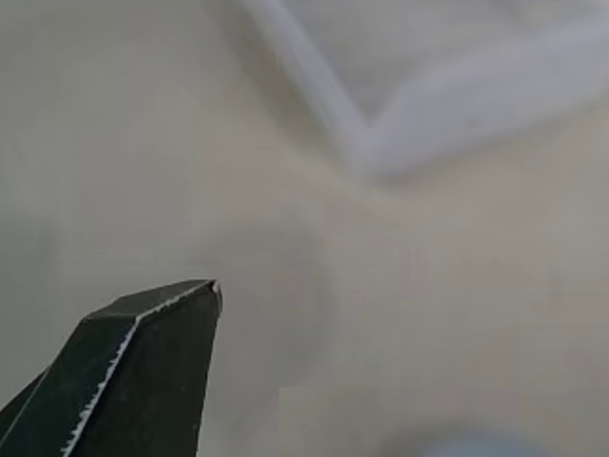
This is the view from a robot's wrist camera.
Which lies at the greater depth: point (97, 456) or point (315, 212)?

point (315, 212)

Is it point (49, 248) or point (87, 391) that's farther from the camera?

point (49, 248)

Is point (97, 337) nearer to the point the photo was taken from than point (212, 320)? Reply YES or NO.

YES.

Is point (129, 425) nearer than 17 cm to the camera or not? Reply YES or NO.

YES.

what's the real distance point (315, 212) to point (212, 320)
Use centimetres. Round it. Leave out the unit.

10

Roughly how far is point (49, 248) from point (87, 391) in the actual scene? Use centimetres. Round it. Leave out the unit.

12

